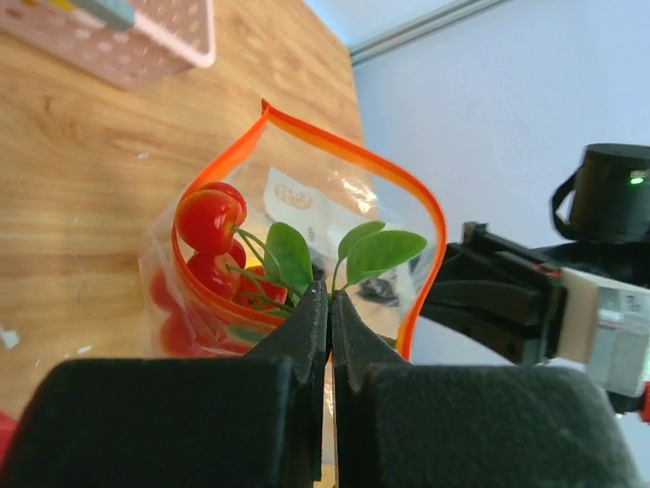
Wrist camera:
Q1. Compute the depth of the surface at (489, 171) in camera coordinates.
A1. approx. 75.4 cm

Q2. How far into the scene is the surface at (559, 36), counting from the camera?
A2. approx. 70.5 cm

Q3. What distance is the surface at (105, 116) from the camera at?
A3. approx. 28.9 cm

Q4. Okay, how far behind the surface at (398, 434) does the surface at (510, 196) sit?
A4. approx. 70.7 cm

